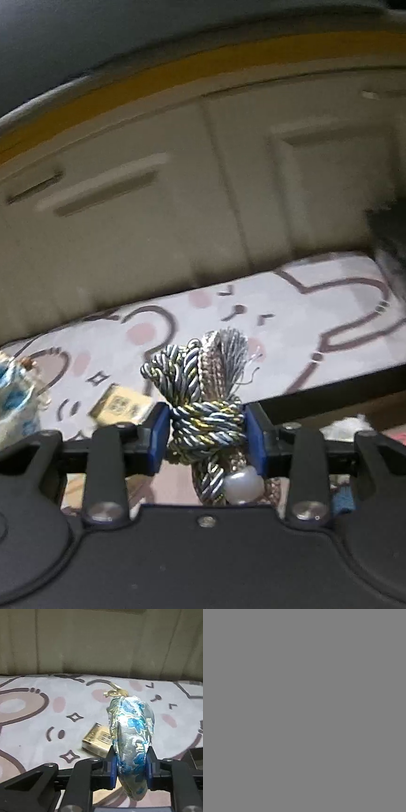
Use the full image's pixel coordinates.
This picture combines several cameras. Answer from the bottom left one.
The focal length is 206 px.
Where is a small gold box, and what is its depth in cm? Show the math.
Location: (97, 740)
Endpoints: (91, 753), (104, 725)
Size in the image = sqrt((104 - 91)^2 + (753 - 725)^2) = 31 px
Actual size ≈ 6.1 cm
Distance = focal length * actual size / size in the image = 206 * 6.1 / 31 = 40.5 cm
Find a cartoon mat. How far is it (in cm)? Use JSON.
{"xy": [22, 722], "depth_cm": 39.6}
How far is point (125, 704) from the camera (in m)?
0.149
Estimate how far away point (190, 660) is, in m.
0.593
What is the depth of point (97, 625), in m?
0.473
